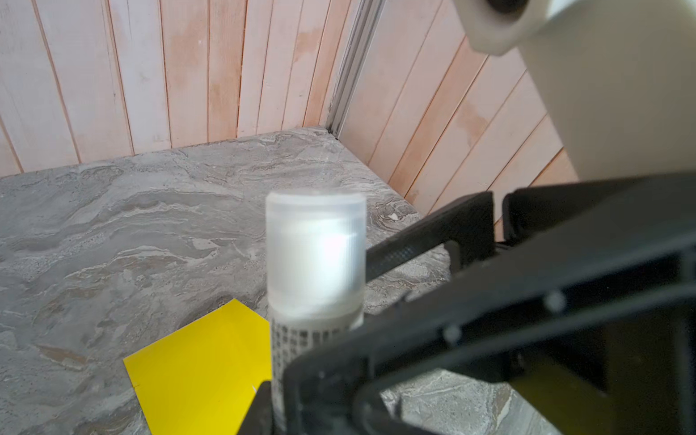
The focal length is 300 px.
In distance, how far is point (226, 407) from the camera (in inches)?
11.22

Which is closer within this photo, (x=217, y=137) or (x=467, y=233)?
(x=467, y=233)

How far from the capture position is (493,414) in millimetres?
397

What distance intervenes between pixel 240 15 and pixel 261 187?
0.897 ft

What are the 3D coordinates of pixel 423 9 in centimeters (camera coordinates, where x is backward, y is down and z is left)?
(-61.6, -38.1, -14.4)

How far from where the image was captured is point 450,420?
36.9 cm

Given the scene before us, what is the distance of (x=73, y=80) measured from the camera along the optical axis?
377 millimetres

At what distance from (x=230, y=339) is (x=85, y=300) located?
0.541ft

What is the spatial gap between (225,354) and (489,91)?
1.953 ft

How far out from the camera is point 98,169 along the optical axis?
0.425 metres

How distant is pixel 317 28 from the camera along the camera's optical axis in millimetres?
623

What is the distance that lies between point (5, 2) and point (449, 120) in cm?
68.2

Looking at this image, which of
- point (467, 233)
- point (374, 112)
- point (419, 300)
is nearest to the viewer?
point (419, 300)

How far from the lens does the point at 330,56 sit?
0.690 metres

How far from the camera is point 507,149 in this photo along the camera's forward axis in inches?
23.46

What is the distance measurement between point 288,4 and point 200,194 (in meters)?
0.365

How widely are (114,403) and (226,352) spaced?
10.7 centimetres

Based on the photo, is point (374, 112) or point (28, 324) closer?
point (28, 324)

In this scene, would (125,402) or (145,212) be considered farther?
(145,212)

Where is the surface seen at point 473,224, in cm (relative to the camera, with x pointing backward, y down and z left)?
(-12.0, 0.3, -4.6)

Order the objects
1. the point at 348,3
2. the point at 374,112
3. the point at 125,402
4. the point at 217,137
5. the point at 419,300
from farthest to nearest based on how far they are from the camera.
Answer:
the point at 374,112 > the point at 348,3 > the point at 217,137 > the point at 125,402 > the point at 419,300

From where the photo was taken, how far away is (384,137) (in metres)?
0.750

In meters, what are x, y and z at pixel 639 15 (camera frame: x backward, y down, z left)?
(-0.069, -0.038, -0.059)
